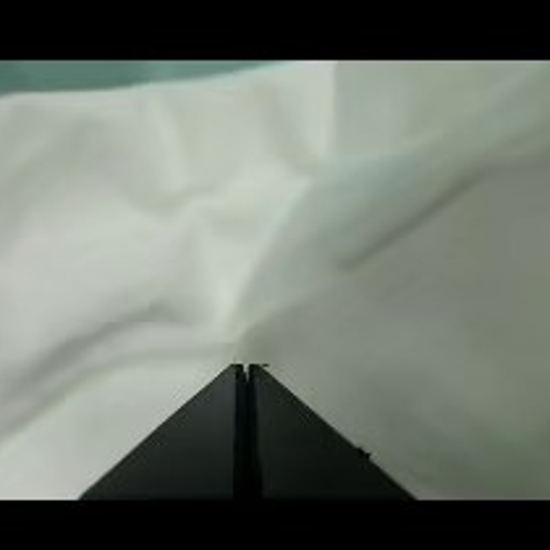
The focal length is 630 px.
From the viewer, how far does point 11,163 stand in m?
0.167

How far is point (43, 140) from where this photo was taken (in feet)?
0.561

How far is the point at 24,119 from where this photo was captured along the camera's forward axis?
16.7 cm

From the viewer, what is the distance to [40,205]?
0.177 m

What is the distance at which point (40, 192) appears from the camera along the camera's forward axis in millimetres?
175

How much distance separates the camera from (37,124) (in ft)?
0.555

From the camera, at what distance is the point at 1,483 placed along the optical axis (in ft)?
0.608
